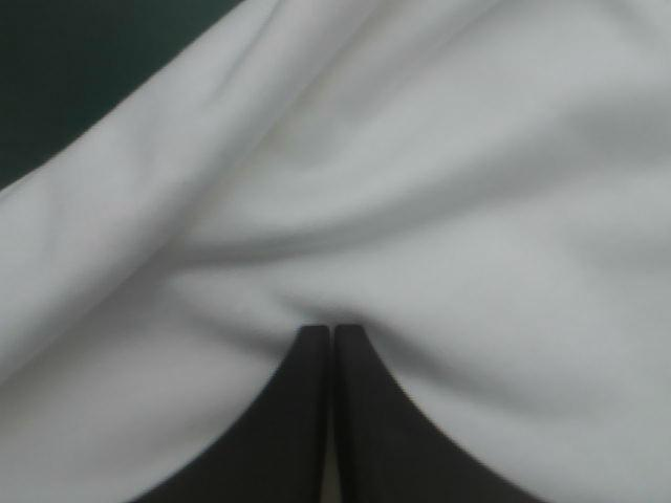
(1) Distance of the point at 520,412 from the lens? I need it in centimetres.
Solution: Approximately 11.9 centimeters.
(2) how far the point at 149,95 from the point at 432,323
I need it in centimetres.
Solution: Close to 8.3 centimeters.
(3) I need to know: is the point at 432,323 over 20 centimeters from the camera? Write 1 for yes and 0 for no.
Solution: 0
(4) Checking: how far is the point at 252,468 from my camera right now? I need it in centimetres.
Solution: The point at 252,468 sits about 6.5 centimeters away.
